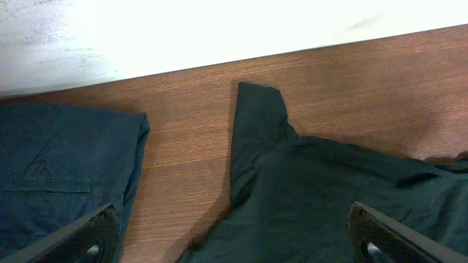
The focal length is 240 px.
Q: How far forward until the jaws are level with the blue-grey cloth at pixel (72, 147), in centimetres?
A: 20
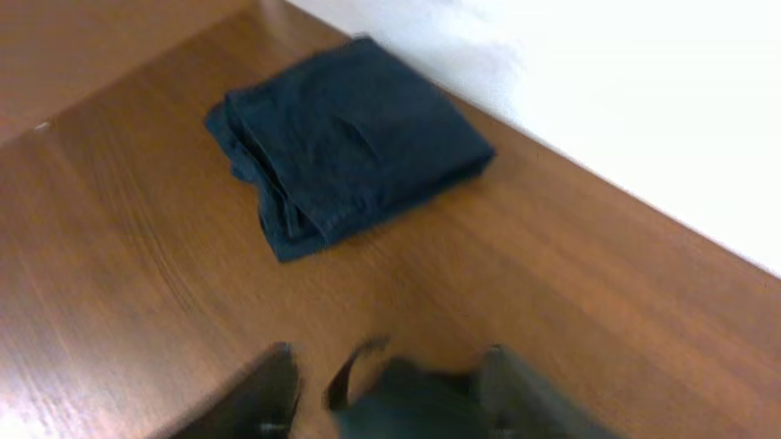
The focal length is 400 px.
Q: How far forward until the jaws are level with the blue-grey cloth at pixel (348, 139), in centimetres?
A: 38
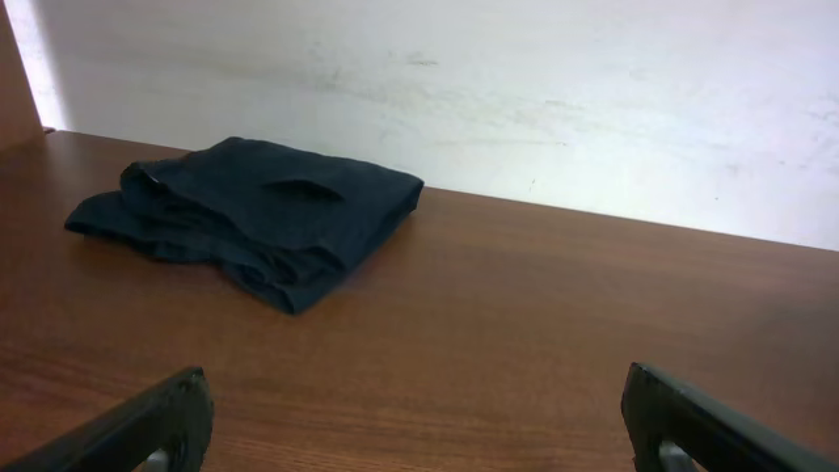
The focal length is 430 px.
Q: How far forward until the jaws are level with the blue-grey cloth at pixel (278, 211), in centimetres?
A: 32
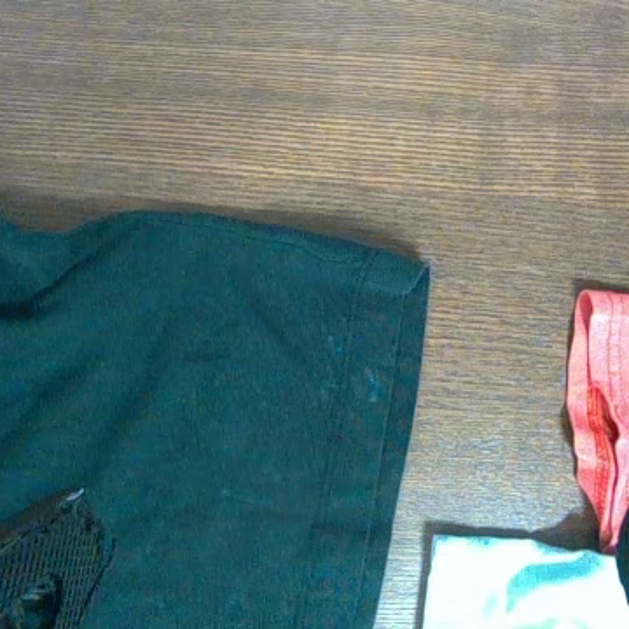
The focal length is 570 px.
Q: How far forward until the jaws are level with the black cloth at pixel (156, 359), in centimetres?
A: 14
